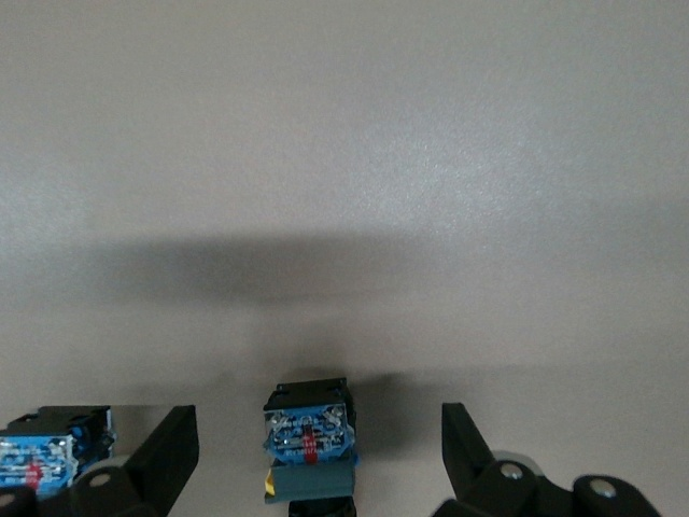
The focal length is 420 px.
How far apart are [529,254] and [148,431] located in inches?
7.60

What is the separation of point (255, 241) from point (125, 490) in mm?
107

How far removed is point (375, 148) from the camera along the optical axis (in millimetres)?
179

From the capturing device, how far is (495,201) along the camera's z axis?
0.180m

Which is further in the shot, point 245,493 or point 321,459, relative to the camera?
point 245,493

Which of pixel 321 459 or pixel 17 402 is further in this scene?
pixel 17 402

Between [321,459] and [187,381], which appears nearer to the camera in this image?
[321,459]

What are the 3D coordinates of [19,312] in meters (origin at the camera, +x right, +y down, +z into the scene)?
(-0.151, 0.024, 0.191)

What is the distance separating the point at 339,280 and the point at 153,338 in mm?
90

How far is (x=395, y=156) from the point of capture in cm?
17.9

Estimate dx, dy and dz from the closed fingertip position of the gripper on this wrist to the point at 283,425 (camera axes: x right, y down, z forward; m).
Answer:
(-0.014, 0.006, 0.002)

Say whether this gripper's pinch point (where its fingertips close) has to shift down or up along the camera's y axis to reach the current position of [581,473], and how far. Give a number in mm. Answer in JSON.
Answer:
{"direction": "down", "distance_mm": 38}

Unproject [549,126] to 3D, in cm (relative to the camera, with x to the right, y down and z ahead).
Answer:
(8.6, -5.7, 17.6)

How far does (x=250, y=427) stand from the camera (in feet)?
0.633

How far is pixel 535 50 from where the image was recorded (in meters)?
0.173

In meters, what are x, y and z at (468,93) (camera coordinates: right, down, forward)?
(0.052, -0.071, 0.175)

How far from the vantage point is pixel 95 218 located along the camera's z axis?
0.186 m

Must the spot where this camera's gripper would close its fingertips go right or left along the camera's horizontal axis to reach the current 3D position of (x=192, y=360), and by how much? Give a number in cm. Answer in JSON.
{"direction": "left", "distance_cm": 6.0}

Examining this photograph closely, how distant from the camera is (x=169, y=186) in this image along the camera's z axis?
0.601 feet

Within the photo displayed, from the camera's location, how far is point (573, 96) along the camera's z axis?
174 mm

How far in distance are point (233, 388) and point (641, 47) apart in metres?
0.229

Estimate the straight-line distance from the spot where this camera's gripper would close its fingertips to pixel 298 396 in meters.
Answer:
0.015

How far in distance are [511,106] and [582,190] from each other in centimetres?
4.7

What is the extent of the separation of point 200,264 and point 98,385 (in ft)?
0.250

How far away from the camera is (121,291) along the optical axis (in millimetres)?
189
